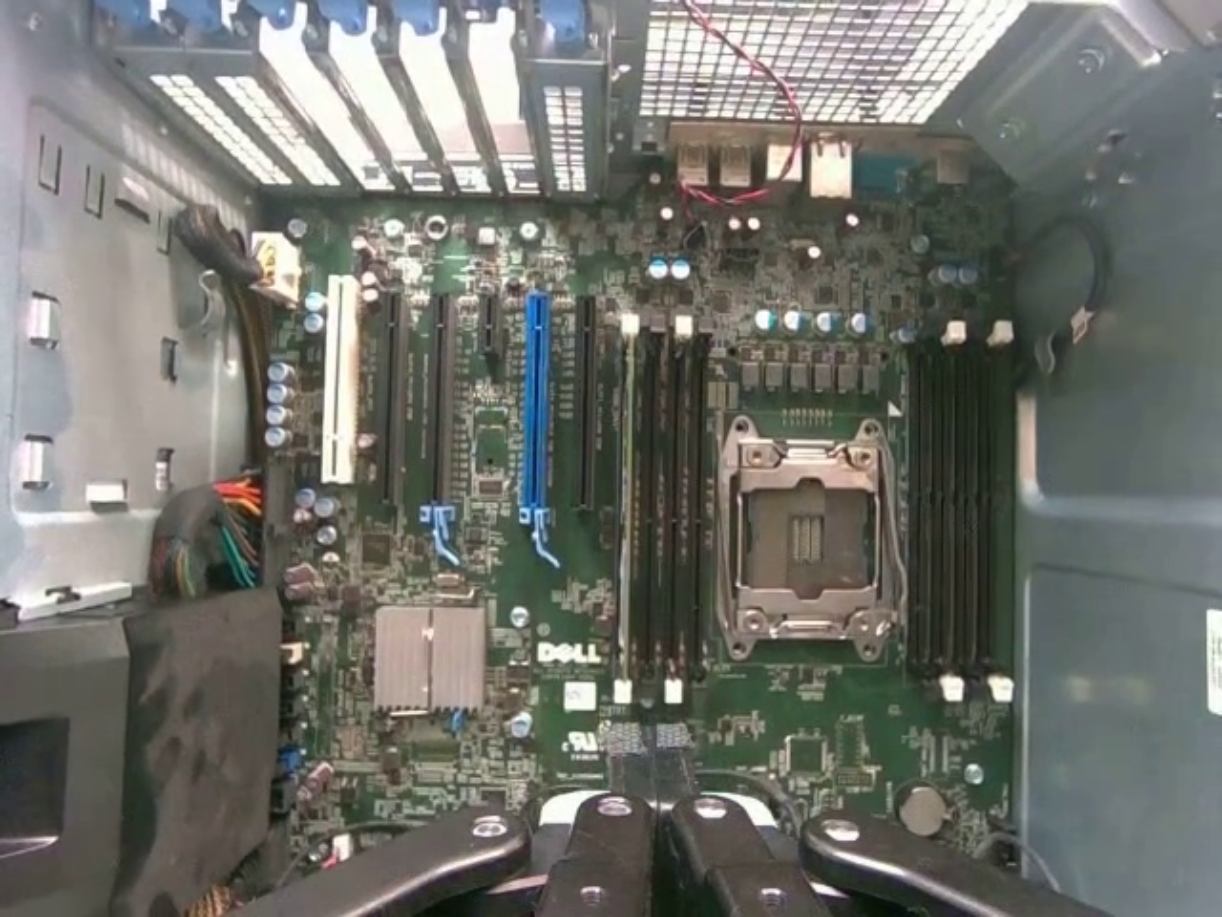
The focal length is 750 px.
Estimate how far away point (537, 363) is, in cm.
31.9
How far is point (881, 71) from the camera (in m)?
0.258
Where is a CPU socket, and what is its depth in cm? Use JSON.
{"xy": [804, 535], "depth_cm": 32.1}
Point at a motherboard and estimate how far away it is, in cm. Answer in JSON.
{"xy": [652, 457], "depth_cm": 32.2}
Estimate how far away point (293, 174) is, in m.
0.303
